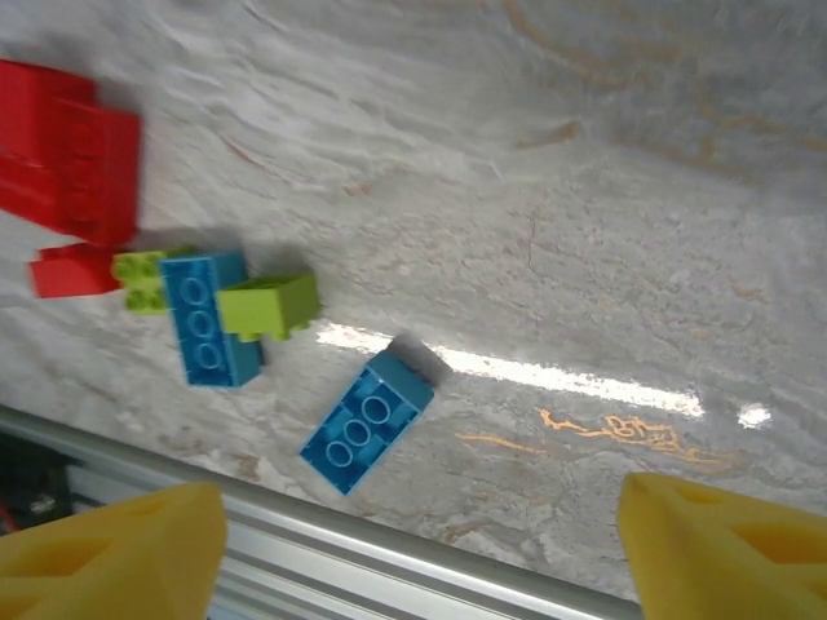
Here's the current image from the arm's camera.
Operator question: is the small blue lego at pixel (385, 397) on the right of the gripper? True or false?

False

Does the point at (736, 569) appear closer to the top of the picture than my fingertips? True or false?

False

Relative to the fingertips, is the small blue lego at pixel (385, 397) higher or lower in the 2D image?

Higher

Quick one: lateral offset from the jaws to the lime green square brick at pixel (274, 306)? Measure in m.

0.059 left

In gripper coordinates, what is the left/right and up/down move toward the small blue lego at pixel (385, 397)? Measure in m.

0.013 left and 0.054 down

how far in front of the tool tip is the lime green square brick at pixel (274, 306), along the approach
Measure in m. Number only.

0.120

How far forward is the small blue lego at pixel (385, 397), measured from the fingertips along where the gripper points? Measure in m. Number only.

0.110

